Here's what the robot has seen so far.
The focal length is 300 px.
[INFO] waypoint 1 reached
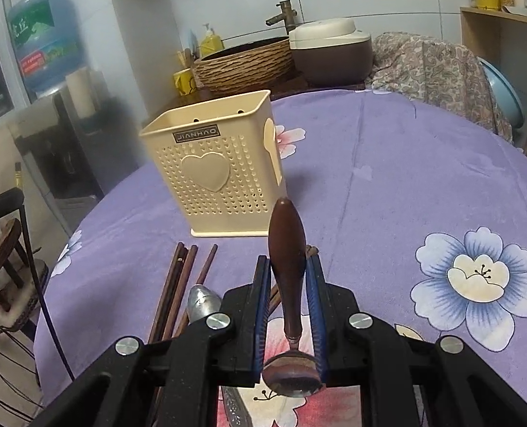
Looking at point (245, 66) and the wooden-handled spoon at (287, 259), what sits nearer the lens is the wooden-handled spoon at (287, 259).
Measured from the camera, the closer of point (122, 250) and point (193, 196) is point (193, 196).
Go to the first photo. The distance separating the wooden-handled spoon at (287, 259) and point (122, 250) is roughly 358 mm.
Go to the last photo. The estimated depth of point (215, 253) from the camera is 357 mm.
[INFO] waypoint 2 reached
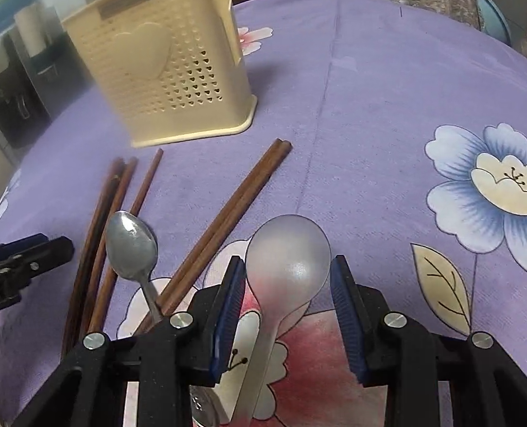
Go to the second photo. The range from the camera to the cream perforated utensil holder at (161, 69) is 213 mm.
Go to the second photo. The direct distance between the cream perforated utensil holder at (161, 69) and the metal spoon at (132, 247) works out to 140 mm.
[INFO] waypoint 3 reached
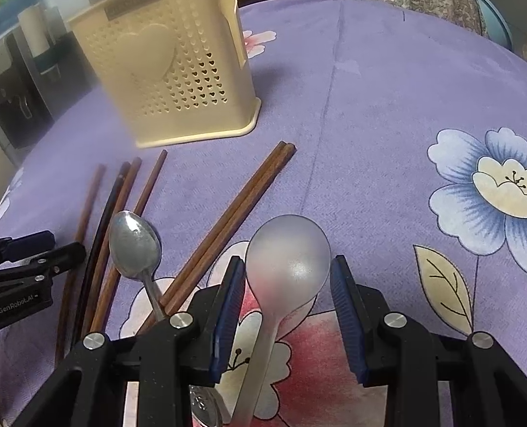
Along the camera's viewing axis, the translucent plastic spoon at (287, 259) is 118 mm out.
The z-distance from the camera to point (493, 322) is 115 mm.
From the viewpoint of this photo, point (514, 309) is 114 mm away.
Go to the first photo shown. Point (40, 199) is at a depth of 1034 mm.
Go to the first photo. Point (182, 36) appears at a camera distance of 1198 mm.
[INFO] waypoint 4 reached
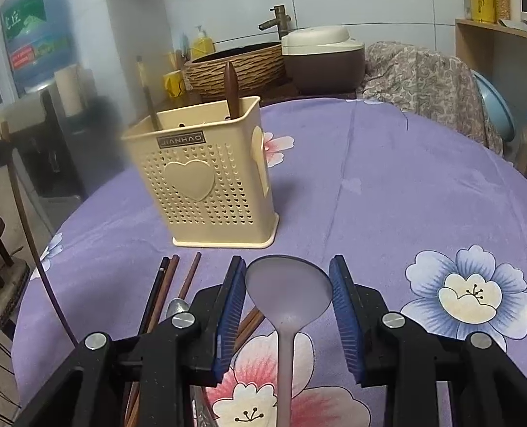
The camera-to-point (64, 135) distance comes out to 850 mm.
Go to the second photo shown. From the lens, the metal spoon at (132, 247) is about 194 mm away.
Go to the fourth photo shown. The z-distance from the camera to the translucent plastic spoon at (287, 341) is 114 mm.
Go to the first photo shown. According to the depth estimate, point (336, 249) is 313 mm from the camera.
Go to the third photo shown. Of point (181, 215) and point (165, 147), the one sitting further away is point (165, 147).
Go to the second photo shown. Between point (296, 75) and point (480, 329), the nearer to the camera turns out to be point (480, 329).
